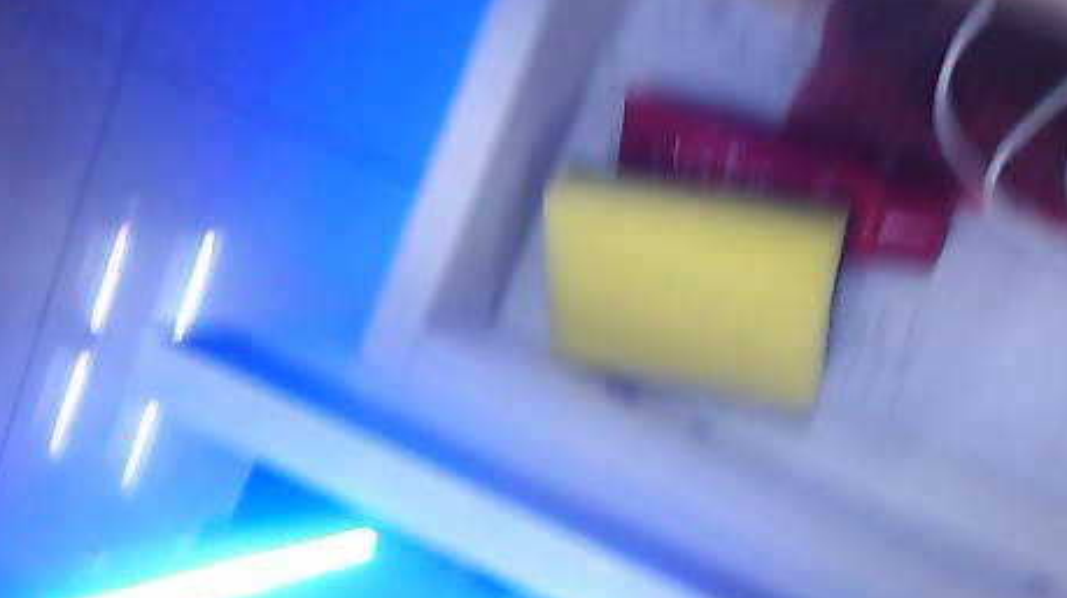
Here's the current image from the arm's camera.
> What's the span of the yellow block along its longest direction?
99 millimeters
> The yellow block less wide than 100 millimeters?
Yes
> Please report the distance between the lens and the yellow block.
360 millimeters
